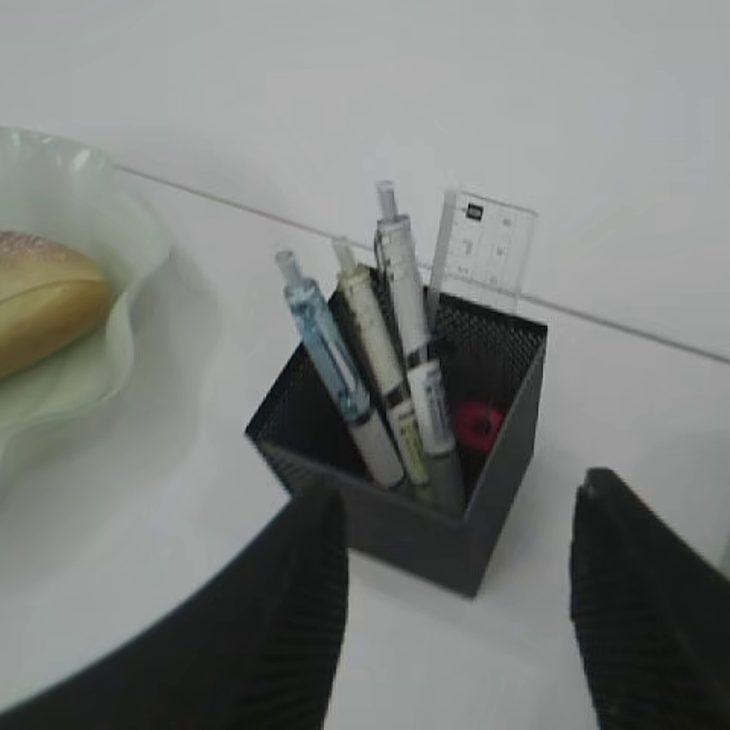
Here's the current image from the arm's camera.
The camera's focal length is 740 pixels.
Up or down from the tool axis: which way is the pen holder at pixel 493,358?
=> Down.
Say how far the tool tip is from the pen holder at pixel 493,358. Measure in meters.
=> About 0.140 meters.
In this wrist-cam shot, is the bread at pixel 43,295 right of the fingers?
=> No.
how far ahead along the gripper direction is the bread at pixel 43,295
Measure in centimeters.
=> About 21.0 centimeters.
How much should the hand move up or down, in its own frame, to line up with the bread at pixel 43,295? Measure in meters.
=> Down 0.046 meters.
